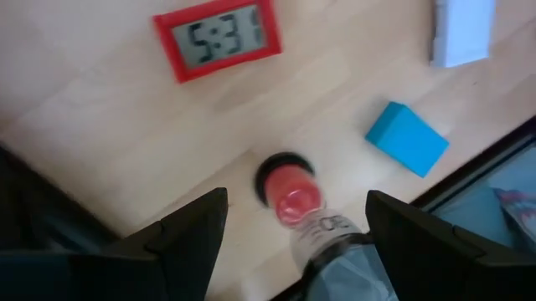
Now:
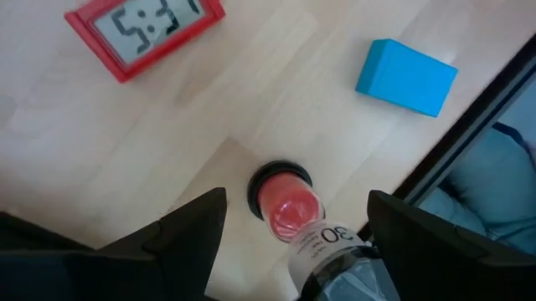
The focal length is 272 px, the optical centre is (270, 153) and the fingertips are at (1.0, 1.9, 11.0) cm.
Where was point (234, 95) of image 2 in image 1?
[264, 116]
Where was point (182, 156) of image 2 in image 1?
[205, 156]
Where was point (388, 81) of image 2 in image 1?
[394, 139]
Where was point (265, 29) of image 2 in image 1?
[307, 70]
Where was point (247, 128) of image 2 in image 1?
[267, 145]
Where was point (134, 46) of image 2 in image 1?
[198, 55]
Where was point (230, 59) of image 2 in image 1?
[271, 86]
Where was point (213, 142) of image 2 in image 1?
[234, 150]
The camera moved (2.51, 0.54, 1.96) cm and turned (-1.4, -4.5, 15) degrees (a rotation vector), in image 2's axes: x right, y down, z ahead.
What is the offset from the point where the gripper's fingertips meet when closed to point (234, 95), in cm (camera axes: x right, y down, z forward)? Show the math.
In image 1: (264, 116)
Lens distortion: small
Without the rotation = (264, 116) rotated by (1.4, 4.5, -15) degrees = (275, 109)
Shift in x = 275 - 234 = 41 px
Pixels from centre = 275 - 270 = 5 px
Depth = (focal length × move right - pixels from centre × move ahead) / shift = (272 × 2.51 - 5 × 1.96) / 41 = (682.72 - 9.8) / 41 = 672.92 / 41 = 16.4 cm
Right of the camera = (x - centre x) × depth / focal length = (234 - 270) × 16.4 / 272 = -2.2 cm
Down from the camera = (y - centre y) × depth / focal length = (95 - 153) × 16.4 / 272 = -3.5 cm
Offset = (right, down, depth) - fingertips = (-2.2, -3.5, 16.4) - (1.0, 1.9, 11.0) = (-3.2, -5.4, 5.4) cm
Between the fingers? no
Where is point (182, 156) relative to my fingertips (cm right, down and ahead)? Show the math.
In image 1: (205, 156)
Lens distortion: small
Without the rotation = (205, 156) rotated by (1.4, 4.5, -15) degrees = (229, 163)
Shift in x = 229 - 182 = 47 px
Pixels from centre = 229 - 270 = -41 px
Depth = (focal length × move right - pixels from centre × move ahead) / shift = (272 × 2.51 - (-41) × 1.96) / 47 = (682.72 - (-80.36)) / 47 = 763.08 / 47 = 16.2 cm
Right of the camera = (x - centre x) × depth / focal length = (182 - 270) × 16.2 / 272 = -5.2 cm
Down from the camera = (y - centre y) × depth / focal length = (156 - 153) × 16.2 / 272 = 0.2 cm
Offset = (right, down, depth) - fingertips = (-5.2, 0.2, 16.2) - (1.0, 1.9, 11.0) = (-6.2, -1.7, 5.2) cm
Between the fingers? no
